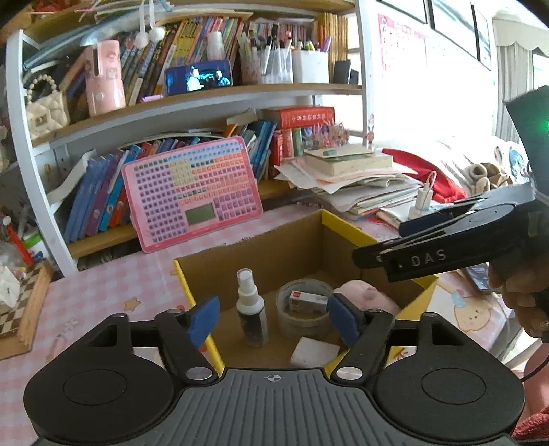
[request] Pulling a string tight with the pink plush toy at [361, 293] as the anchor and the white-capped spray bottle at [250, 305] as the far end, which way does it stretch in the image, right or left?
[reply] Left.
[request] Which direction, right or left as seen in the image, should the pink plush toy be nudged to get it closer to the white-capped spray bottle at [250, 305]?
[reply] Left.
